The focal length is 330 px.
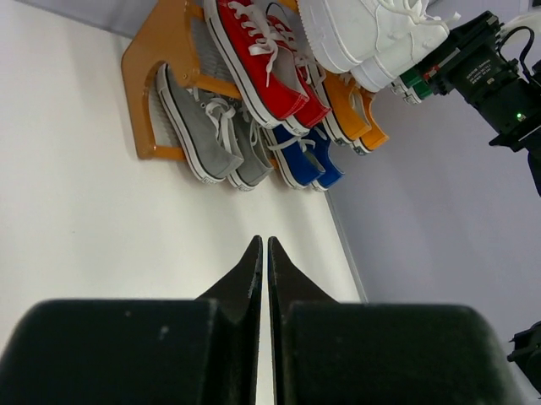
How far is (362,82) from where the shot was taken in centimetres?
45.5

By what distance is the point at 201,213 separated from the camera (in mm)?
555

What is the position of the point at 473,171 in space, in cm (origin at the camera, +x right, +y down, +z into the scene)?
(44.9, -7.3, 73.0)

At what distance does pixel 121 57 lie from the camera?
1.807ft

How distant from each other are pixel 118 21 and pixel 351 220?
2.255 ft

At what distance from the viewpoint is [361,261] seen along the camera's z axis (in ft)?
2.912

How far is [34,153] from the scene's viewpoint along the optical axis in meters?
0.405

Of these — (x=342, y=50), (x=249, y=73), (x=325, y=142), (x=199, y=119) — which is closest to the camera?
(x=342, y=50)

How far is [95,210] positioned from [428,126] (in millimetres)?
722

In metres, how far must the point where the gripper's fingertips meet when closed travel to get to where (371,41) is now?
0.321

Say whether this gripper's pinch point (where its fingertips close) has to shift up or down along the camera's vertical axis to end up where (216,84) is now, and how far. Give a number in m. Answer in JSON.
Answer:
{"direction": "up", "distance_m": 0.181}

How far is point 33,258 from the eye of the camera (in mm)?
367

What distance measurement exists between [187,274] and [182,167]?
0.594 ft

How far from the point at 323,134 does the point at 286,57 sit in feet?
0.981

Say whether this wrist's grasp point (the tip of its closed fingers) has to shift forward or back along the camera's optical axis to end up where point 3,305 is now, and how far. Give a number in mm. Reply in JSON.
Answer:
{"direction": "forward", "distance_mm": 187}

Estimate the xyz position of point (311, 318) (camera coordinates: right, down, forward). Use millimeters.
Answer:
(4, 11, 33)

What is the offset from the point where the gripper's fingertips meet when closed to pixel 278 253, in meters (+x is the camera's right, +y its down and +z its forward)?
(0.006, -0.001, -0.031)

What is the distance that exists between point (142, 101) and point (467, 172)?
26.86 inches

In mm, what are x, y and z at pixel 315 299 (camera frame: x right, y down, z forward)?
(11, 23, 80)

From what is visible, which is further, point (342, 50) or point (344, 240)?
point (344, 240)

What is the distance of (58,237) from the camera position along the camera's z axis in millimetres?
392

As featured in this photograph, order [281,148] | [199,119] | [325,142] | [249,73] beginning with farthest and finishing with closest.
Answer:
1. [325,142]
2. [281,148]
3. [199,119]
4. [249,73]

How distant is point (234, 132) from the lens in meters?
0.575

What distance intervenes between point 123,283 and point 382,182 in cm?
66.6

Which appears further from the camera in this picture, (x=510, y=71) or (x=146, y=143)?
(x=146, y=143)

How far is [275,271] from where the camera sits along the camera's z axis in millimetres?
101

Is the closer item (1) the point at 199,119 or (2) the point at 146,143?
(2) the point at 146,143
